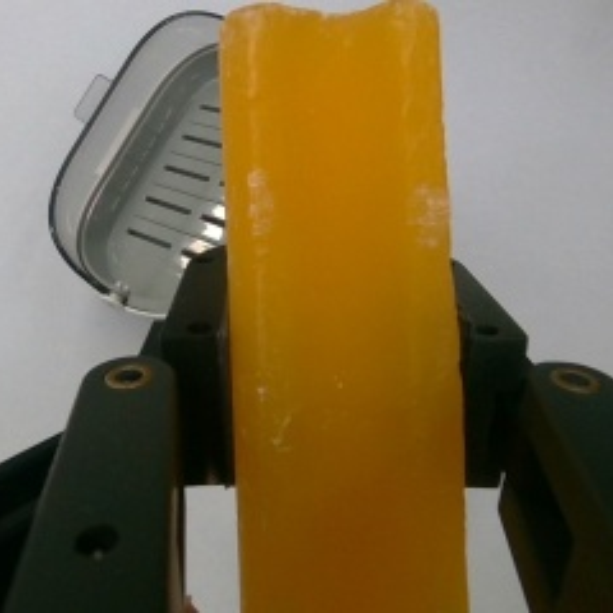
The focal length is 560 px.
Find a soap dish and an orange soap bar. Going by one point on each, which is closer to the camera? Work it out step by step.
Soap dish: at (141, 208), depth: about 22.4 cm
Orange soap bar: at (343, 307), depth: about 7.8 cm
Depths: 7.8 < 22.4
Closer: orange soap bar
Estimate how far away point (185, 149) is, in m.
0.23
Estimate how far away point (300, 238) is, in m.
0.08
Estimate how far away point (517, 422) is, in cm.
8.0
